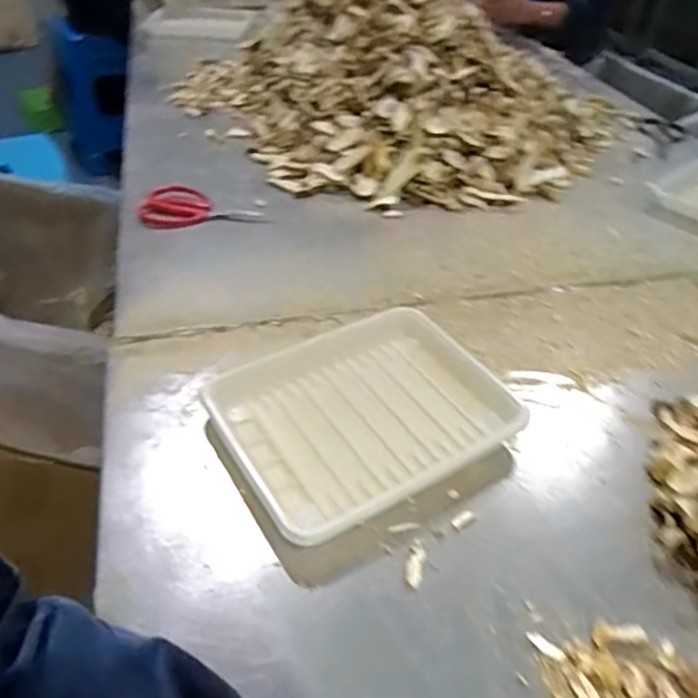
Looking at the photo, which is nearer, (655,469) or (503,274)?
(655,469)

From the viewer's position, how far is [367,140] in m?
0.935

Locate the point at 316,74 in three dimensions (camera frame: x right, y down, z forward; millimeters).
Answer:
(-55, -464, 1035)

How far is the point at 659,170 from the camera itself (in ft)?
3.437

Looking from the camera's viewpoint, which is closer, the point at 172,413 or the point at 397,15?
the point at 172,413

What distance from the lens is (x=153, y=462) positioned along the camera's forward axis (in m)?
0.555

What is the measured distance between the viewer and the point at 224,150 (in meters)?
1.019

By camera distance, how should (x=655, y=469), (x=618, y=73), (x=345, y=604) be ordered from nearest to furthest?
(x=345, y=604) < (x=655, y=469) < (x=618, y=73)

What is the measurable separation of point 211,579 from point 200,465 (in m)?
0.120

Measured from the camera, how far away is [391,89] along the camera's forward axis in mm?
955

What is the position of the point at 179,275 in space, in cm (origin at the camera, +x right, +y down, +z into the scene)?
(-20.8, -9.0, 74.9)

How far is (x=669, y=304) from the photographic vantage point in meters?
0.773

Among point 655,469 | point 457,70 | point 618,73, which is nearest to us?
point 655,469

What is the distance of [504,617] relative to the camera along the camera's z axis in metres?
0.459

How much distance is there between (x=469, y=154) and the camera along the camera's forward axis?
3.066 feet

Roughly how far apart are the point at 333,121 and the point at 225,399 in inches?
22.59

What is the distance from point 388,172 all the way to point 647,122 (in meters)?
0.648

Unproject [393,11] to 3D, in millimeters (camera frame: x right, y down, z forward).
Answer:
(75, -573, 1041)

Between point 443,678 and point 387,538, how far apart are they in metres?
0.111

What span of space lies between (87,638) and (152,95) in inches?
42.57

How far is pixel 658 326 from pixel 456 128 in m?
0.421

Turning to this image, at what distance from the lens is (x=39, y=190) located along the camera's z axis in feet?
3.602
